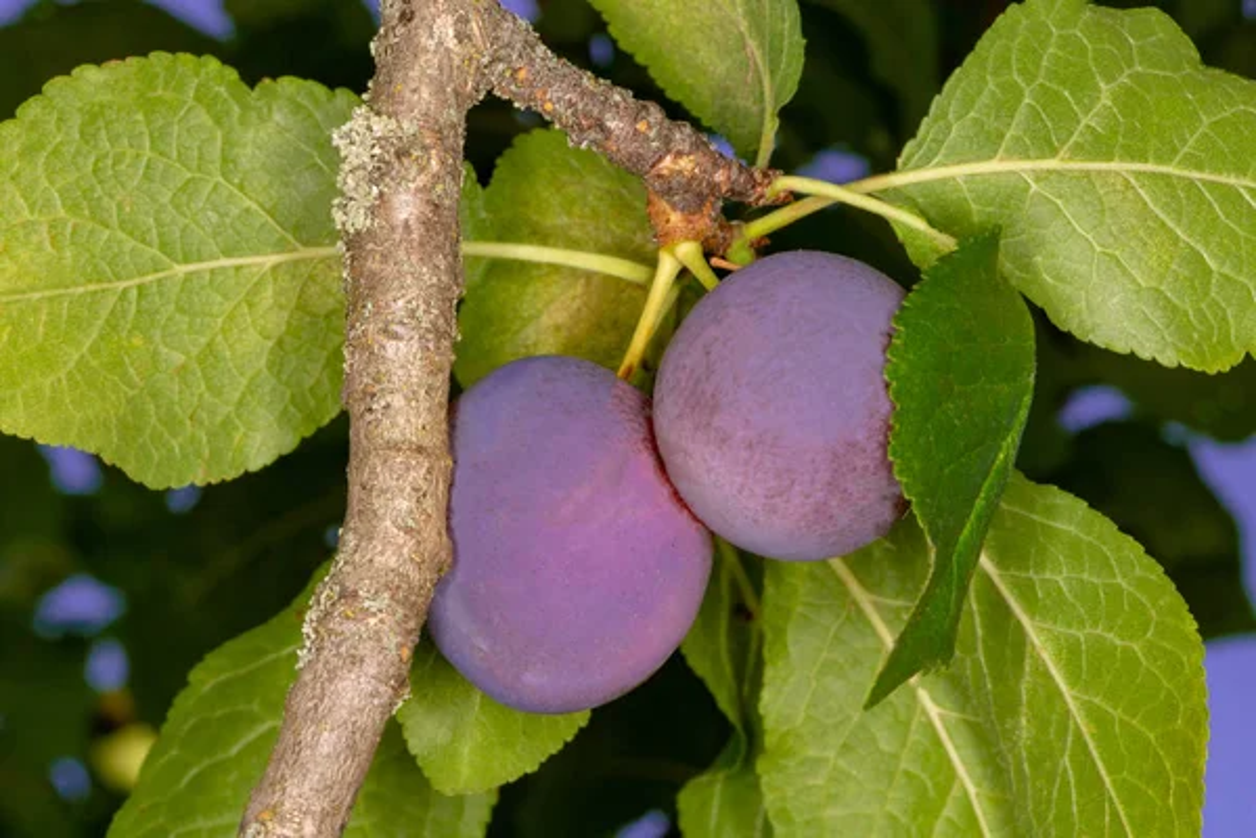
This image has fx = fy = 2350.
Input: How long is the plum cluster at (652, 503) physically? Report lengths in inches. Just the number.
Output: 2.8
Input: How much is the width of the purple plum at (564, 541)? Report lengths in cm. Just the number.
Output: 3.1
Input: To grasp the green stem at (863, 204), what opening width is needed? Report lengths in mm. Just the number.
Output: 2
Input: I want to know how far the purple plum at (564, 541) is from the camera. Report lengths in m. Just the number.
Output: 0.286
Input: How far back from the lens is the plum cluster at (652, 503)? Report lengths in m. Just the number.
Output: 0.292
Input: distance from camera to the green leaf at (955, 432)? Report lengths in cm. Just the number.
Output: 27.1
